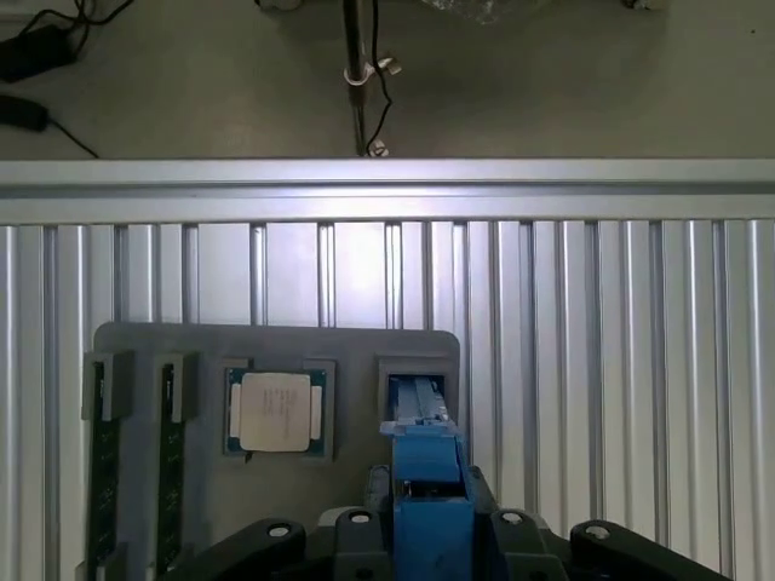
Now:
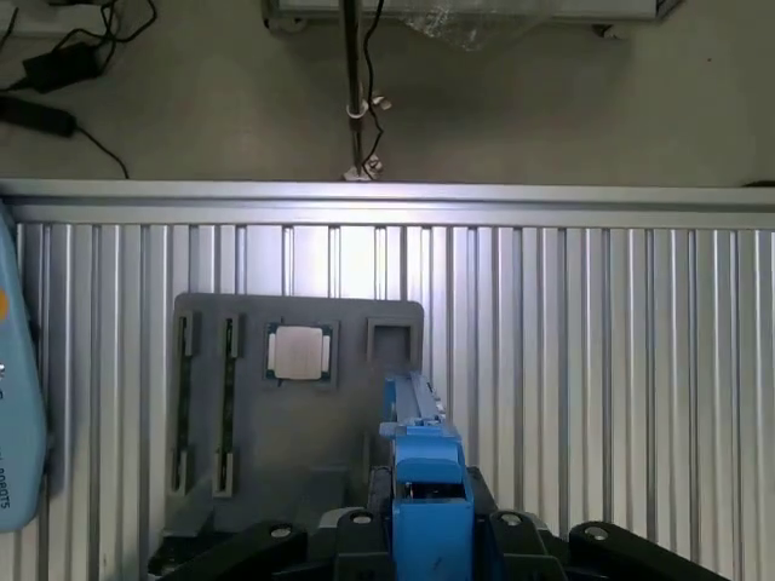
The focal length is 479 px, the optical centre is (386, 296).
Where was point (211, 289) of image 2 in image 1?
[148, 317]
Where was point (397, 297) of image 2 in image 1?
[419, 324]
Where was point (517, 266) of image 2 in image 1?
[592, 276]
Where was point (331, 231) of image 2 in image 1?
[321, 230]
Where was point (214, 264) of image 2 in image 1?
[153, 281]
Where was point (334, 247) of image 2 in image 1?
[327, 253]
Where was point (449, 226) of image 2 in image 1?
[493, 220]
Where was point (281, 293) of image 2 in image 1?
[250, 321]
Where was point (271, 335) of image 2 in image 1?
[235, 387]
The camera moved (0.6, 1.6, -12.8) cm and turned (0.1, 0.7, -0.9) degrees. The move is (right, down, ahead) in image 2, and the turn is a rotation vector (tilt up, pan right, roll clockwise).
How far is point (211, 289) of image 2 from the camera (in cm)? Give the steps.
Match in image 1: (148, 317)
Lens distortion: small
Corrected for the turn = (148, 317) rotated by (-0.1, -0.7, 0.9) degrees = (140, 314)
Shift in x = 140 - 211 = -71 px
Pixels from centre = 140 - 386 = -246 px
Depth = (focal length * move right - pixels from centre * move ahead) / shift = (479 * 0.6 - (-246) * (-12.8)) / (-71) = (287.4 - 3148.8) / (-71) = -2861.4 / (-71) = 40.3 cm
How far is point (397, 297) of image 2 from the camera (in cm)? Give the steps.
Match in image 1: (419, 324)
Lens distortion: small
Corrected for the turn = (419, 324) rotated by (-0.1, -0.7, 0.9) degrees = (413, 325)
Shift in y = 325 - 297 = 28 px
Pixels from centre = 325 - 296 = 29 px
Depth = (focal length * move down - pixels from centre * move ahead) / shift = (479 * 1.6 - 29 * (-12.8)) / 28 = (766.4 - (-371.2)) / 28 = 1137.6 / 28 = 40.6 cm
